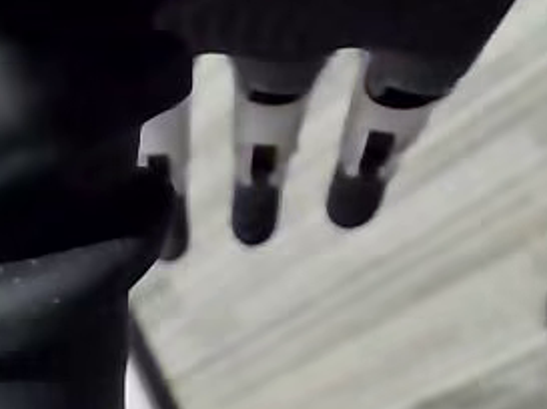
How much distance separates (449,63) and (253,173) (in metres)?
0.071

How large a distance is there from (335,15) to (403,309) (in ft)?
1.843

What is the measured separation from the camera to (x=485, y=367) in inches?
22.84

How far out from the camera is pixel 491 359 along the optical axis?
580 millimetres

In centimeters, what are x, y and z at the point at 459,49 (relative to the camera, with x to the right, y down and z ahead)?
(3.1, -2.5, 11.3)

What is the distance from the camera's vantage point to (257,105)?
14.6cm

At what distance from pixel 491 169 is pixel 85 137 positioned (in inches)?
23.80

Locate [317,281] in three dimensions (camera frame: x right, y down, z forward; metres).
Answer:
(0.048, 0.085, 0.670)

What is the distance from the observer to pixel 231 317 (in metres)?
0.711

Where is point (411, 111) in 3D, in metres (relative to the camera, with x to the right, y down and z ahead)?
(0.031, -0.020, 0.148)

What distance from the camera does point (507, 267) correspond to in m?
0.591

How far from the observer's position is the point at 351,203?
0.193 metres

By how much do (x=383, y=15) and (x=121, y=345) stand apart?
6.0cm

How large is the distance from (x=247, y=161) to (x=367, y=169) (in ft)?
0.108

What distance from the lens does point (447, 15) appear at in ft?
0.328

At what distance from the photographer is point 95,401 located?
0.068 meters

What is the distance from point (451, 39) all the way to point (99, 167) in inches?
2.78

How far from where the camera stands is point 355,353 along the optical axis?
63.6 cm
